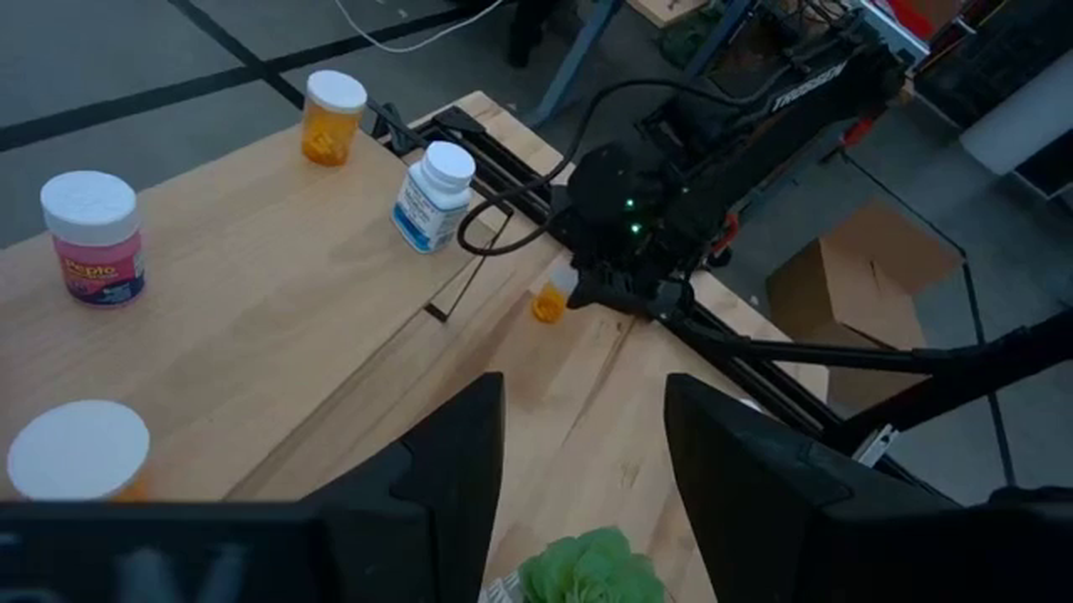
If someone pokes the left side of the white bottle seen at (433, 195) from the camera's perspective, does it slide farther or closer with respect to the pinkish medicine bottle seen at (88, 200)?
farther
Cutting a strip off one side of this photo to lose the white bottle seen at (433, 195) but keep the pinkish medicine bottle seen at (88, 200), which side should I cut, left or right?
right
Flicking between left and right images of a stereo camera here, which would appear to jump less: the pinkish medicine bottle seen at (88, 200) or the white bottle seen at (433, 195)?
the white bottle
